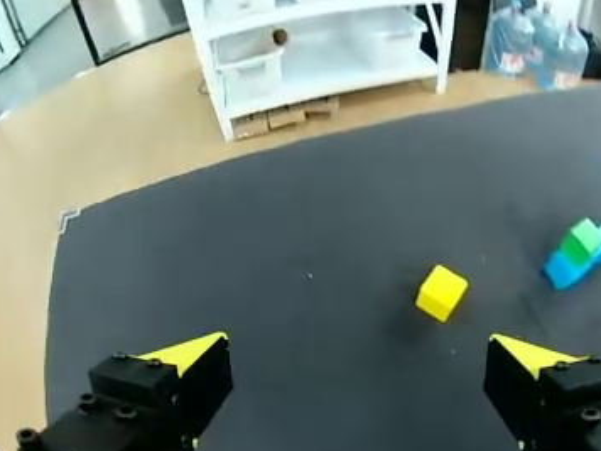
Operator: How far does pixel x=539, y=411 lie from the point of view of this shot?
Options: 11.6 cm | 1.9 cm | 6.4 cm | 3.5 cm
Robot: 6.4 cm
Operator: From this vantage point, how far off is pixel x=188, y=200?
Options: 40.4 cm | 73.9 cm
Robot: 40.4 cm
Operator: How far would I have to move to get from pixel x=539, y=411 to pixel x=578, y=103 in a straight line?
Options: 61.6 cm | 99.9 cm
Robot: 61.6 cm
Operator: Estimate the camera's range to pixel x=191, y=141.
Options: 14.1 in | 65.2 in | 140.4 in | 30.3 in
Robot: 65.2 in
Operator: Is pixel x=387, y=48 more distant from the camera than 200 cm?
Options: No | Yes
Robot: No
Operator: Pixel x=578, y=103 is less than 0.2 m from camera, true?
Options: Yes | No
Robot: No
